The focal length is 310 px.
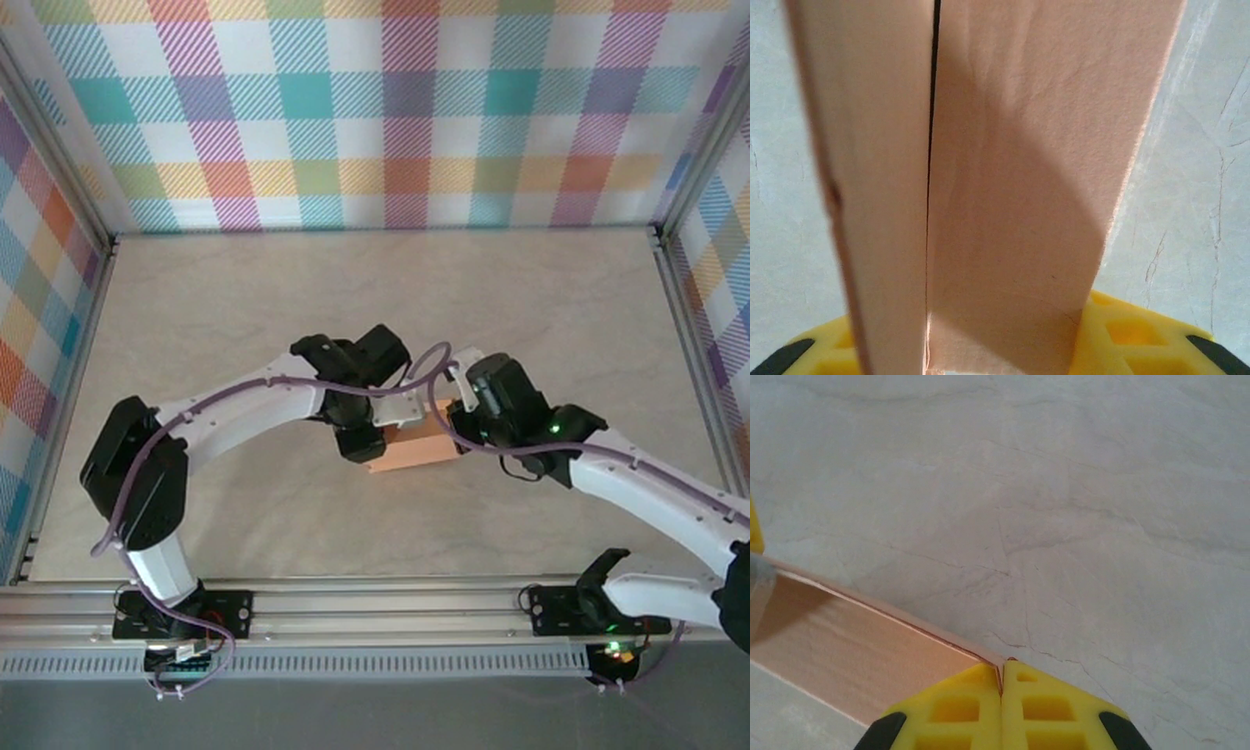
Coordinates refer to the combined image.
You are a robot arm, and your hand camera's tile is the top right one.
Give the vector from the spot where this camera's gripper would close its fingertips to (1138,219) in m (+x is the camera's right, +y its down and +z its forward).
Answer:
(0.080, -0.017, 0.080)

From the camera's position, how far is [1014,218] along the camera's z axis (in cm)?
6.5

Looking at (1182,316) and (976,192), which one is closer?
(976,192)

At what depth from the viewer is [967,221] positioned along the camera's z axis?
6.6 cm

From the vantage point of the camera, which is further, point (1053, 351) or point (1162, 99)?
point (1162, 99)

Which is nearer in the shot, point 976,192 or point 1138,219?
point 976,192

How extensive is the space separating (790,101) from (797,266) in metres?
0.10

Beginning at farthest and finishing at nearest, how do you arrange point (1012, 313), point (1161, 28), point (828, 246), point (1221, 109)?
point (828, 246), point (1221, 109), point (1012, 313), point (1161, 28)

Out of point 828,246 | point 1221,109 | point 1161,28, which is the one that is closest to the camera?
point 1161,28

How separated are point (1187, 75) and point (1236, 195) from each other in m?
0.07

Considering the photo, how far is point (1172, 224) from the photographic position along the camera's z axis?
0.567 ft

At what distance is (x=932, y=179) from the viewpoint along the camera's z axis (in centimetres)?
6.3

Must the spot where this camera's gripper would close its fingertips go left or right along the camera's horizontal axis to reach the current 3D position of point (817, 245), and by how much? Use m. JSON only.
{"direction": "left", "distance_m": 0.111}

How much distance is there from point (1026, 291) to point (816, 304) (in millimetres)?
187

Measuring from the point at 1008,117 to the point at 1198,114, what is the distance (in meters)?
0.14

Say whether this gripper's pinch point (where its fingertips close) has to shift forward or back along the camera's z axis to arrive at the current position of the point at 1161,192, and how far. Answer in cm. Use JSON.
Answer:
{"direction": "forward", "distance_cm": 7.5}

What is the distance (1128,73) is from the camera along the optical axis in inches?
2.11

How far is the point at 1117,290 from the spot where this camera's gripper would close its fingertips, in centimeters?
12.2

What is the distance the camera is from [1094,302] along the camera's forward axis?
7.8 centimetres

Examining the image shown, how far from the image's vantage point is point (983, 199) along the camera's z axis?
64 mm

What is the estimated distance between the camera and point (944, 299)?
0.243 feet

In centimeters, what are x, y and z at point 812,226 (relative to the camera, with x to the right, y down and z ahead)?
(-11.1, 2.3, 18.4)

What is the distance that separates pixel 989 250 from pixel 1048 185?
20 millimetres

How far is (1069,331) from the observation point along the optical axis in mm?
73

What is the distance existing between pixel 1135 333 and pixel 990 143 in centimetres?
5.4

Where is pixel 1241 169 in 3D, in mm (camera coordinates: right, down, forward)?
(132, -10, 163)

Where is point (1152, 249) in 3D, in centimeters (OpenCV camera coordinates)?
(9.2, 3.5, 17.8)
